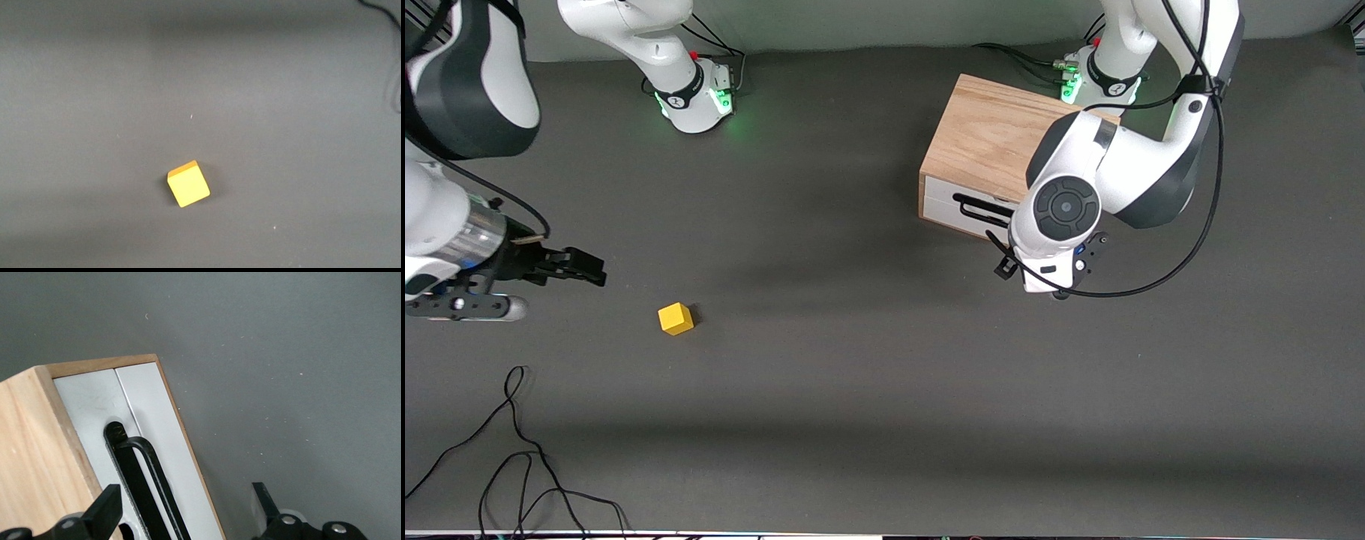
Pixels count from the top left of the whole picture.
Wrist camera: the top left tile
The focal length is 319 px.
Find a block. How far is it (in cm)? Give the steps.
Location: (188, 185)
Endpoints: (171, 191), (204, 176)
Size in pixels = √((204 - 171)² + (191 - 176)²) = 36 px
Actual size ≈ 5.4 cm
Distance = focal length × actual size / size in pixels = 319 × 5.4 / 36 = 47.9 cm
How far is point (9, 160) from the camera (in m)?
0.523
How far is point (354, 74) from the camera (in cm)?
48.9
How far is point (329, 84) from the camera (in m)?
0.493
